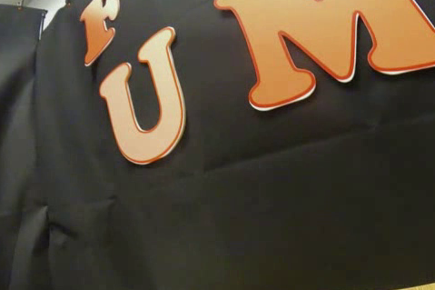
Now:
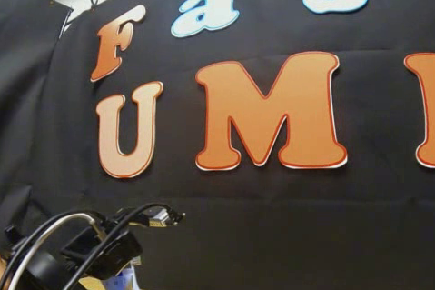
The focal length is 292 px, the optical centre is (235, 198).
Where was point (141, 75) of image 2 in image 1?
[142, 32]
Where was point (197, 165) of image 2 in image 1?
[253, 106]
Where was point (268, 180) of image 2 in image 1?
[365, 99]
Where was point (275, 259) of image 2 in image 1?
[409, 216]
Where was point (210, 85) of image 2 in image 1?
[238, 7]
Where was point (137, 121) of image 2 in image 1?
[153, 83]
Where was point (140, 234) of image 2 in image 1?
[198, 229]
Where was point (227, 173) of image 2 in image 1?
[301, 105]
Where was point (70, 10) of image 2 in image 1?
[43, 12]
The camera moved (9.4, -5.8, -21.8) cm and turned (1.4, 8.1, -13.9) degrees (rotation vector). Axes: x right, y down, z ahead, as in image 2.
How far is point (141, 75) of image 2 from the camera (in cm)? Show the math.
Match in image 1: (142, 32)
Lens distortion: too large to triangulate
Depth by eye ≈ 74.6 cm
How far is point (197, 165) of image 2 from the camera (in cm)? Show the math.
Match in image 1: (253, 106)
Lens distortion: too large to triangulate
Depth by eye ≈ 66.3 cm
